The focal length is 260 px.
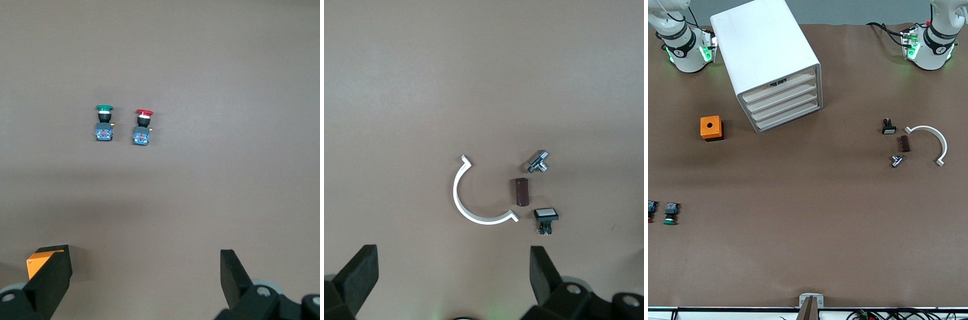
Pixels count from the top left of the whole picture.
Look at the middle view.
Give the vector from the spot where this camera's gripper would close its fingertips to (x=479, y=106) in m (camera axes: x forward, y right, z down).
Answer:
(0.412, 0.009, -0.181)

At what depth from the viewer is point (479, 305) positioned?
0.677m

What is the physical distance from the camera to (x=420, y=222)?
2.040 feet

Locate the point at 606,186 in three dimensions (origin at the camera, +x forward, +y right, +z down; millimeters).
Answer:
(629, 291, 63)

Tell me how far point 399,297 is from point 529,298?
34.3 cm

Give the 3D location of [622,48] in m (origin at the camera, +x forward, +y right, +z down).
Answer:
(0.567, 0.295, -0.239)

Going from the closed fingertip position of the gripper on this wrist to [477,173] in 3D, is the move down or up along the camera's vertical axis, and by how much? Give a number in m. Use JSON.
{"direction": "up", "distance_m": 0.032}

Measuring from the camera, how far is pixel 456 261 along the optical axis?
647 mm

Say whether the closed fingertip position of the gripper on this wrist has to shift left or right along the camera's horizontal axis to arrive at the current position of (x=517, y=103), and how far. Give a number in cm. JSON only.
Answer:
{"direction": "right", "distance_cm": 9.2}

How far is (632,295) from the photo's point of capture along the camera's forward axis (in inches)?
3.98

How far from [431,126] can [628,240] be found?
0.559 metres

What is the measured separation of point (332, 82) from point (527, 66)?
42.5 centimetres

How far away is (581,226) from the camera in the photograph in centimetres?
64.7

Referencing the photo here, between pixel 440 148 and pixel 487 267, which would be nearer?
pixel 440 148

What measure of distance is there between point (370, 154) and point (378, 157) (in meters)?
0.019

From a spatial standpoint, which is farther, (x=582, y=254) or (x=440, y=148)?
(x=582, y=254)

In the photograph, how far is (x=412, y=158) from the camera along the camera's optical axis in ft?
1.936

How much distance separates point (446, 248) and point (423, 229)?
7.8 cm

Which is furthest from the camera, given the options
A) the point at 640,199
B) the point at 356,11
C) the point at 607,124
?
the point at 640,199

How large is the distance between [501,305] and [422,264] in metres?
0.236

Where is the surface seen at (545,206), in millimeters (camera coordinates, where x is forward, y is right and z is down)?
(631, 148, 112)

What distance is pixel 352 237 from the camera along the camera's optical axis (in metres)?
0.621

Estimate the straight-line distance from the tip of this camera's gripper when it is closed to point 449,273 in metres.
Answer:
0.546

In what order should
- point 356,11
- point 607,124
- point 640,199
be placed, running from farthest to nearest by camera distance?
point 640,199
point 607,124
point 356,11

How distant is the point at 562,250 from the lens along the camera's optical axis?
657 mm

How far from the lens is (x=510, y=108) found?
58.0cm
